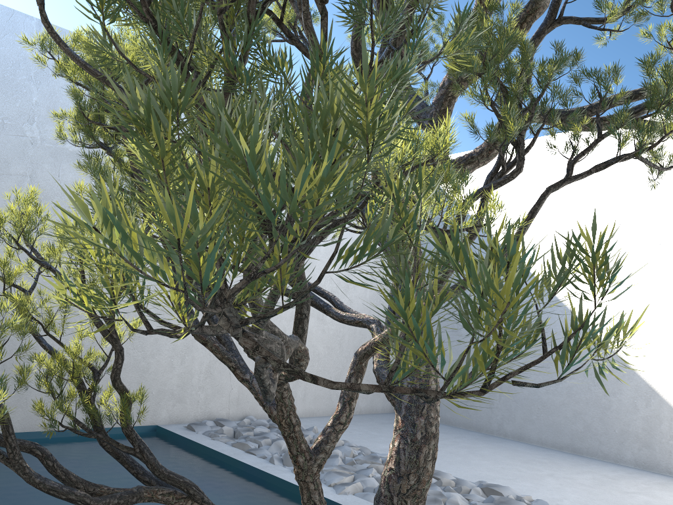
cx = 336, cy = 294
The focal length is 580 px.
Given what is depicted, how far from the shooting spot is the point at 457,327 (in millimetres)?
5769

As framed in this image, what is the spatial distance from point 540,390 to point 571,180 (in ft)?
12.9

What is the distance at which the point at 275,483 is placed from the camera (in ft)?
10.9

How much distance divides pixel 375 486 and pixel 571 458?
211 centimetres

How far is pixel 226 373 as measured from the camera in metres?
4.89

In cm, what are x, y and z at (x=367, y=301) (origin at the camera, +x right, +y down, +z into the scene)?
(31, 7, 598)

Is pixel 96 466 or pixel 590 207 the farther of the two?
pixel 590 207

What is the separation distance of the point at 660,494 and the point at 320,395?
2936 mm

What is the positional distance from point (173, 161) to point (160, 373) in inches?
176

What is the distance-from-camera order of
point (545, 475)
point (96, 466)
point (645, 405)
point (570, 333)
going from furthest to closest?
point (645, 405)
point (545, 475)
point (96, 466)
point (570, 333)

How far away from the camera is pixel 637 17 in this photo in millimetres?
1633

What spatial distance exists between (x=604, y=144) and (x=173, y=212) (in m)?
5.33

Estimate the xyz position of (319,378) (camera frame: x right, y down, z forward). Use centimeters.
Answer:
(-1, 5, 35)

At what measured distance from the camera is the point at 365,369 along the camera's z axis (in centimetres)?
172

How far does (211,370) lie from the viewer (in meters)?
4.80

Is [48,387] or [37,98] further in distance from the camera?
[37,98]

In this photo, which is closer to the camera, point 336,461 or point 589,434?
point 336,461

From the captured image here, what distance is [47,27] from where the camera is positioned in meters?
1.27

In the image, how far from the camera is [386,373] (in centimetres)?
203

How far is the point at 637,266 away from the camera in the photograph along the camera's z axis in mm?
4562

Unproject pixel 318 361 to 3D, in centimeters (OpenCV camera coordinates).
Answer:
(-17, 64, 556)

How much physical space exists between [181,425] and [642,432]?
355cm

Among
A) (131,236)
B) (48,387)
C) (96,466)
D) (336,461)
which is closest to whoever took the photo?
(131,236)
